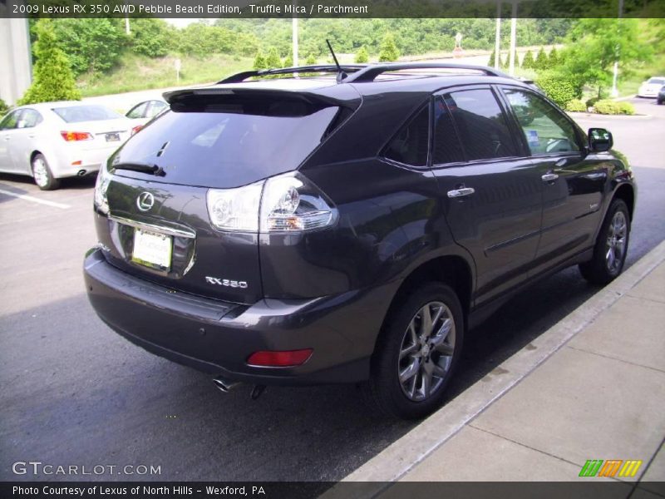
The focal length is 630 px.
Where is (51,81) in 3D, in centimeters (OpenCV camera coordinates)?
(-875, -523, 1964)

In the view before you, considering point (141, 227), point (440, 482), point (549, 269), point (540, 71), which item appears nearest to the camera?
point (440, 482)

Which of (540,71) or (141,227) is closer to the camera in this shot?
(141,227)

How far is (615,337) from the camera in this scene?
4.17 metres

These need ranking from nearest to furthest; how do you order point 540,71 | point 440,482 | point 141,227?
point 440,482 → point 141,227 → point 540,71

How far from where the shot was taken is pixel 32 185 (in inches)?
487

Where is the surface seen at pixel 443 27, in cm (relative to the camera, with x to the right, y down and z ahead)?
(716, -1435, 4062)

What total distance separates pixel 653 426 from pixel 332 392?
5.74ft

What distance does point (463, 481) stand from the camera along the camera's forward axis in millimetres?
2697

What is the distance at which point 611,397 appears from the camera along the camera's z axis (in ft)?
11.2

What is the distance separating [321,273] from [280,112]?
0.87 metres

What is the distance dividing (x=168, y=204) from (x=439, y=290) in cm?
147

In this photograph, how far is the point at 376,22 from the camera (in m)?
38.3

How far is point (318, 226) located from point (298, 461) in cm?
122

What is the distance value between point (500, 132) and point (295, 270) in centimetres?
200

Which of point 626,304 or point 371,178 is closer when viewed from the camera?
point 371,178

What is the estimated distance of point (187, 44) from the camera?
57.6 metres

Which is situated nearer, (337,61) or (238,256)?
(238,256)

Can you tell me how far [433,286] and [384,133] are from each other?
2.77 feet

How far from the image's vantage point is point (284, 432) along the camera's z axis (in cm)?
340

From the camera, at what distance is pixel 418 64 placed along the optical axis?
4.17m

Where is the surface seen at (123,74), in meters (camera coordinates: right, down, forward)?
(-17.67, -14.79, 53.19)

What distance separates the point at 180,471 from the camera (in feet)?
9.94
